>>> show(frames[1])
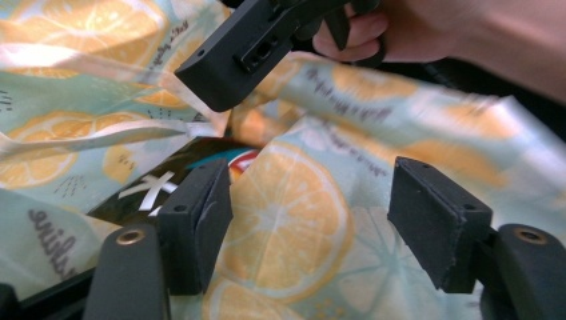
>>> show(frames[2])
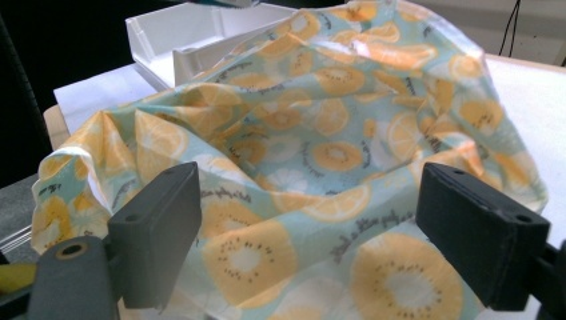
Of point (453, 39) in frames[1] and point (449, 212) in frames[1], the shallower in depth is point (449, 212) in frames[1].
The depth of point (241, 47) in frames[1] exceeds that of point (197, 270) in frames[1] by 1.3 in.
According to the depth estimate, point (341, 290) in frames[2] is 4.4 in from the camera.
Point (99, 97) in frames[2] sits 18.5 in from the camera.
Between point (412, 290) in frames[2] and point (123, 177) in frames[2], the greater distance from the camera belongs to point (123, 177) in frames[2].
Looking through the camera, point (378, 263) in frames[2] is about 4.5 in away.
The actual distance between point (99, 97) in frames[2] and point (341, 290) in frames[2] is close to 19.9 in.
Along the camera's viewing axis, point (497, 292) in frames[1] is 2.5 in out.
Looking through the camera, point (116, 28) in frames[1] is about 5.7 in away.
